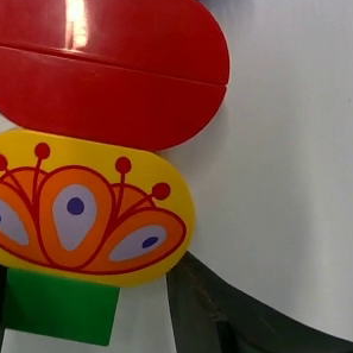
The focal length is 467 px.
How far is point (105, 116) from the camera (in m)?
0.11
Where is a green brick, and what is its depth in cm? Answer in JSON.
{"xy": [61, 310], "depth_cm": 12.7}
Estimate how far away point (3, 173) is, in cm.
11.5
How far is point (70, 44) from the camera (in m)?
0.11
